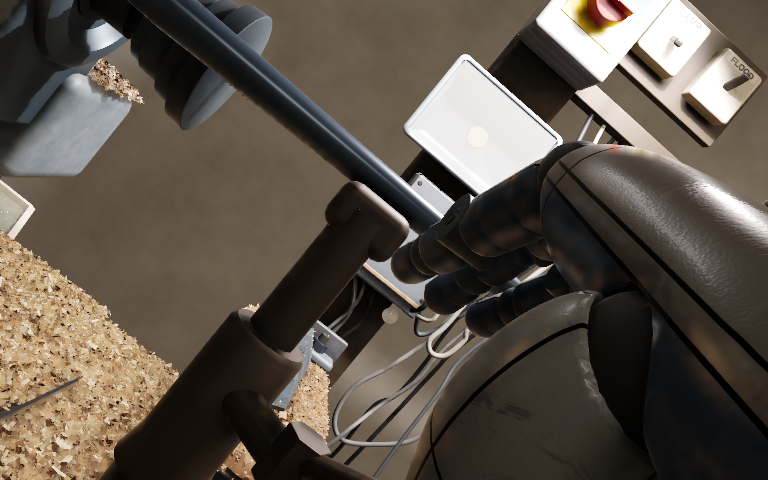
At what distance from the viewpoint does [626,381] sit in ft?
0.25

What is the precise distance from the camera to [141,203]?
79.19 inches

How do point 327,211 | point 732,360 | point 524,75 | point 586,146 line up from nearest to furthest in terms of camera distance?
point 732,360
point 586,146
point 327,211
point 524,75

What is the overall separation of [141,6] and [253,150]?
5.873 ft

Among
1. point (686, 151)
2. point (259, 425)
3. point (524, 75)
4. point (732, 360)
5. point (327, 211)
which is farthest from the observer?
point (686, 151)

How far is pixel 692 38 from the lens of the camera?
701 millimetres

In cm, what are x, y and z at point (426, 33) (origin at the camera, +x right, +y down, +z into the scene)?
(14.1, -68.5, 202.5)

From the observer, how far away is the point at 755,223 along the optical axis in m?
0.08

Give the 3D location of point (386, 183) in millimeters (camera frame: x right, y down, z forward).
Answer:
(1, -27, 289)

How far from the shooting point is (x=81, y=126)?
0.42 metres

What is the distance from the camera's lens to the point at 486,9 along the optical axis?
2.03 metres

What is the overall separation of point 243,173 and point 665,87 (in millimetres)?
1525

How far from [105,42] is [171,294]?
5.861 ft

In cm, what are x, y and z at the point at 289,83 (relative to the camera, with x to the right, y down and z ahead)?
(-4.4, -7.3, 28.3)

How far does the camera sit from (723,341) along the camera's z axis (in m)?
0.07

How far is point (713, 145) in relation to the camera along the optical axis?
2.14m

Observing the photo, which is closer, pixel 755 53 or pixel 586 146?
pixel 586 146

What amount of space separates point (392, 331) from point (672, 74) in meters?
1.53

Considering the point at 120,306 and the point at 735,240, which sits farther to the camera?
the point at 120,306

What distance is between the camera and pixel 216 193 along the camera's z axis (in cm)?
202.6

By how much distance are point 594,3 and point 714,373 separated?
64.2cm

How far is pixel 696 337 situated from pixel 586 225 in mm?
34

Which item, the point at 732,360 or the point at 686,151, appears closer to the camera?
the point at 732,360
